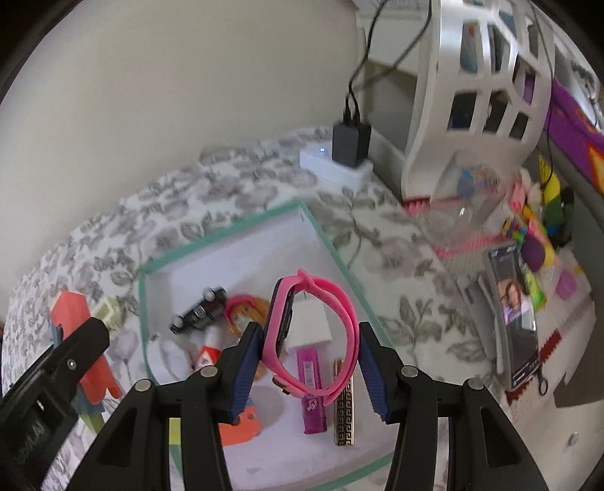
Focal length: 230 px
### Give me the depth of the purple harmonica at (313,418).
0.171 m

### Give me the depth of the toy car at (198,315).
0.210 m

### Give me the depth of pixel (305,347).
0.201 m

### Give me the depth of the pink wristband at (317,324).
0.201 m

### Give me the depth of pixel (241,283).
0.259 m

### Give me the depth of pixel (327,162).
0.326 m

